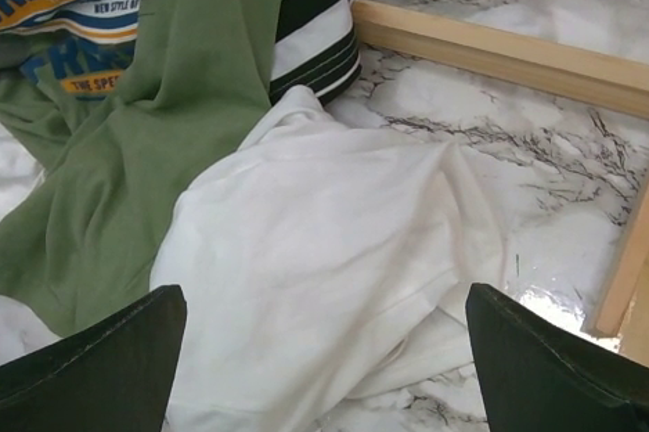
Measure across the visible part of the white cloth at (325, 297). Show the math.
Real size ~ 16.7 cm
Opposite edges: (247, 139), (372, 392)
Apparent size = sqrt((372 - 247)**2 + (392 - 139)**2) = 282 px
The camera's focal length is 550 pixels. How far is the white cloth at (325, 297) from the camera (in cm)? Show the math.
Depth = focal length * real size / apparent size = 550 * 16.7 / 282 = 32.6 cm
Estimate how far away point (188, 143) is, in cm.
33.3
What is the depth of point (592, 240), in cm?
31.6
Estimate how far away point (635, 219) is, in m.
0.292
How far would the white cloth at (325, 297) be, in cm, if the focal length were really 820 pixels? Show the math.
Depth = focal length * real size / apparent size = 820 * 16.7 / 282 = 48.6 cm
